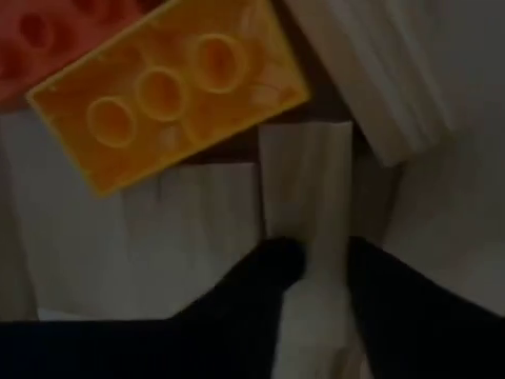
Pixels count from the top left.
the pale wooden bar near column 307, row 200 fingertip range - 0.019 metres
